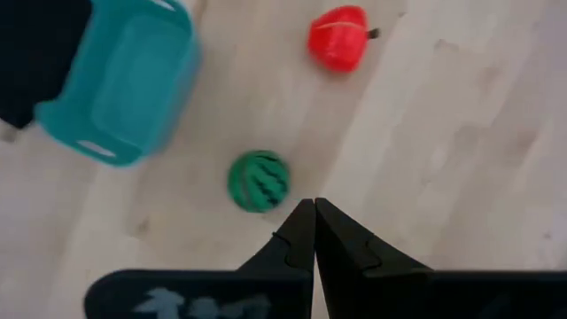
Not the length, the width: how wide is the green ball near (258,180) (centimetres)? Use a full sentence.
The green ball near (258,180) is roughly 6 centimetres across.
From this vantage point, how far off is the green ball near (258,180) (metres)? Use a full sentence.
Measured from the camera, the green ball near (258,180) is 0.26 metres away.
